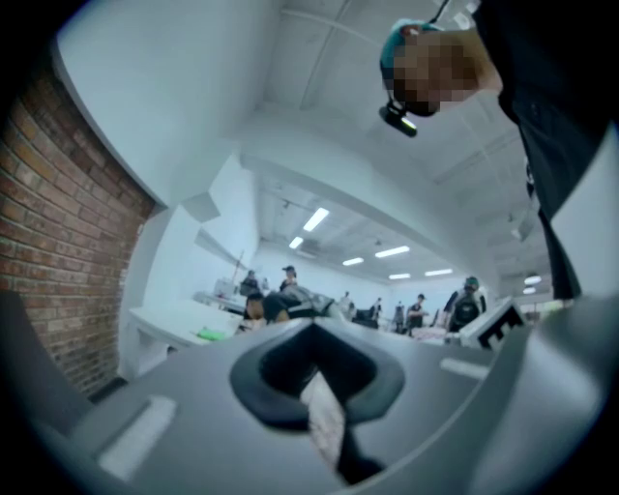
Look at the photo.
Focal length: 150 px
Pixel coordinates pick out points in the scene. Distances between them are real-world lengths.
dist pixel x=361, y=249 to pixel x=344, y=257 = 0.96 m
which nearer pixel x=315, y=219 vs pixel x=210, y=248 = pixel x=210, y=248
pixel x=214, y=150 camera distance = 0.86 m
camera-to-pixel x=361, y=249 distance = 4.76 m
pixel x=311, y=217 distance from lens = 3.70 m
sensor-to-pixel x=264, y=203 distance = 3.59 m
